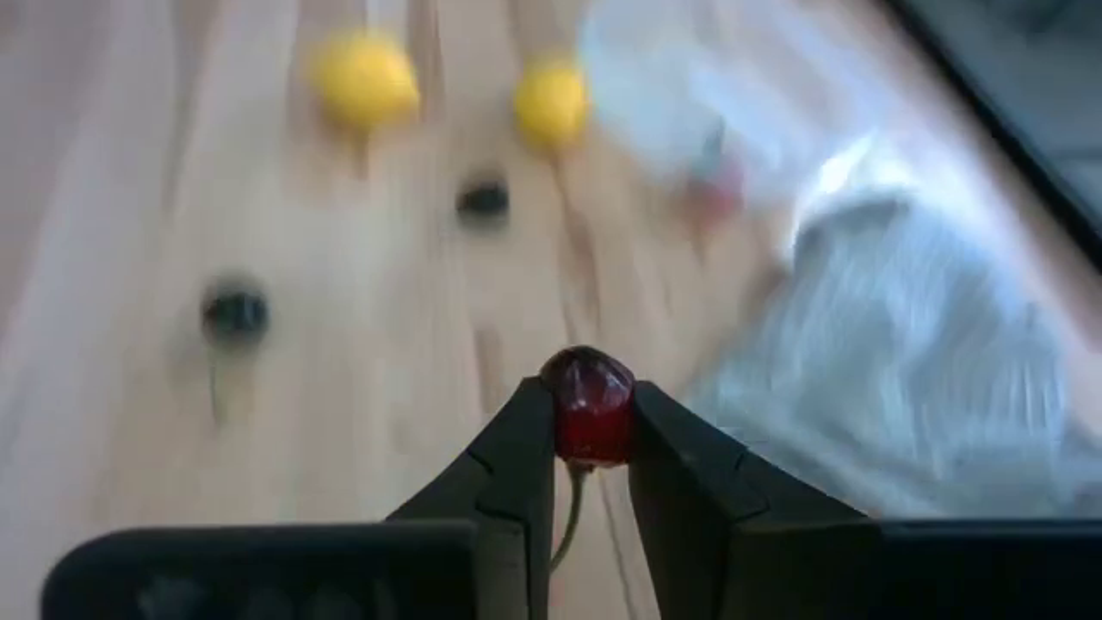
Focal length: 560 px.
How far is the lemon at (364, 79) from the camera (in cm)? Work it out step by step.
Actual size ~ 4.6 cm
Edge pixels: (349, 32), (379, 124)
Size in the image = sqrt((379 - 349)**2 + (124 - 32)**2) = 97 px
Distance from the camera = focal length * actual size / size in the image = 560 * 4.6 / 97 = 26.6 cm
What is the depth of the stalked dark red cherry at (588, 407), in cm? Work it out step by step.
Actual size ~ 2.2 cm
Edge pixels: (588, 347), (588, 464)
Size in the image = 464 - 347 = 117 px
Distance from the camera = focal length * actual size / size in the image = 560 * 2.2 / 117 = 10.5 cm
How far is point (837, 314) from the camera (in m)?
0.246
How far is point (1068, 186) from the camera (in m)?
0.379
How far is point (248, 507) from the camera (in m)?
0.197
